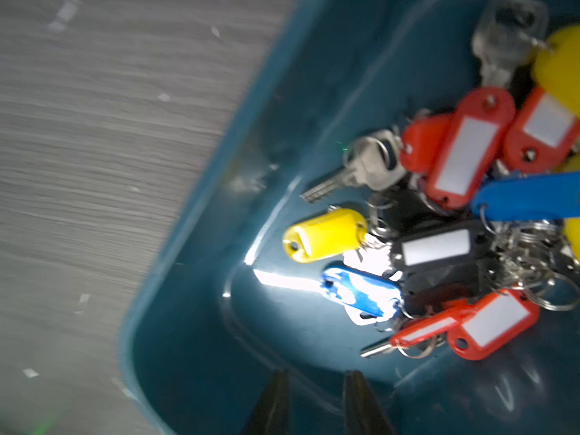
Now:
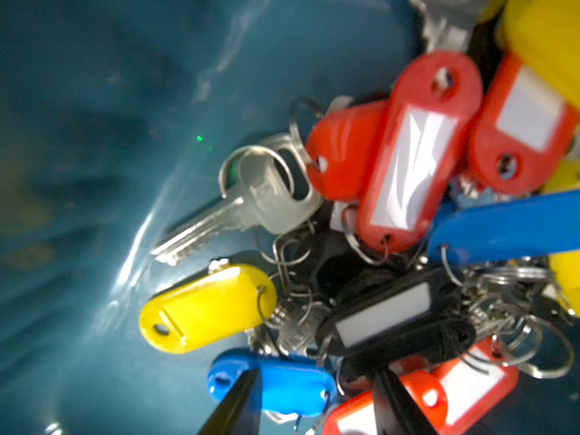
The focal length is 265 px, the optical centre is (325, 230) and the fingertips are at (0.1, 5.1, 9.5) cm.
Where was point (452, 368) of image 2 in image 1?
[488, 303]
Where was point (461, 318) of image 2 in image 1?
[494, 260]
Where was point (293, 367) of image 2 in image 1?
[374, 279]
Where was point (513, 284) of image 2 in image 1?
[539, 243]
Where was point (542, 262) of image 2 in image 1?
[561, 226]
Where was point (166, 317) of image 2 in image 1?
[297, 238]
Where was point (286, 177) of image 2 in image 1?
[384, 156]
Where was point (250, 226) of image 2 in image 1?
[360, 184]
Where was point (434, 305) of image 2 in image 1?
[472, 248]
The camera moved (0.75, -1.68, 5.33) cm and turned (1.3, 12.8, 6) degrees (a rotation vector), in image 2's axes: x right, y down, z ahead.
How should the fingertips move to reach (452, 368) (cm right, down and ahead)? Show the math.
Match in image 1: (488, 303)
Lens distortion: small
Corrected for the turn = (488, 303) rotated by (-1.3, -12.8, -6) degrees = (422, 289)
Shift in y = 289 - 368 = -79 px
Pixels from centre = 289 - 230 = 59 px
Depth = (focal length * move down - pixels from centre * move ahead) / shift = (265 * (-1.68) - 59 * 5.33) / (-79) = (-445.2 - 314.47) / (-79) = -759.67 / (-79) = 9.6 cm
Right of the camera ≈ 4.6 cm
Down from the camera ≈ 4.7 cm
Offset = (right, down, depth) - fingertips = (4.6, 4.7, 9.6) - (0.1, 5.1, 9.5) = (4.5, -0.4, 0.1) cm
Between the fingers? maybe
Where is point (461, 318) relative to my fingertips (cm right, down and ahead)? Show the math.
Match in image 1: (494, 260)
Lens distortion: small
Corrected for the turn = (494, 260) rotated by (-1.3, -12.8, -6) degrees = (423, 250)
Shift in y = 250 - 318 = -68 px
Pixels from centre = 250 - 230 = 20 px
Depth = (focal length * move down - pixels from centre * move ahead) / shift = (265 * (-1.68) - 20 * 5.33) / (-68) = (-445.2 - 106.6) / (-68) = -551.8 / (-68) = 8.1 cm
Right of the camera ≈ 4.2 cm
Down from the camera ≈ 2.5 cm
Offset = (right, down, depth) - fingertips = (4.2, 2.5, 8.1) - (0.1, 5.1, 9.5) = (4.1, -2.6, -1.4) cm
Between the fingers? no
